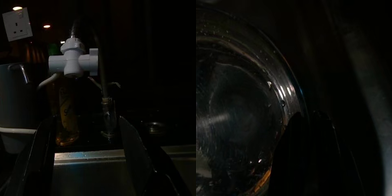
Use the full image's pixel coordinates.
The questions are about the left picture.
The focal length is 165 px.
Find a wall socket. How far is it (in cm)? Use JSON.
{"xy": [18, 23], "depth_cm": 50.0}
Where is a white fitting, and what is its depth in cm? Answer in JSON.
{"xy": [73, 63], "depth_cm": 26.5}
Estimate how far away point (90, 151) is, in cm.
42.6
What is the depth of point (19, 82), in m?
0.422
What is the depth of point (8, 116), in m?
0.424
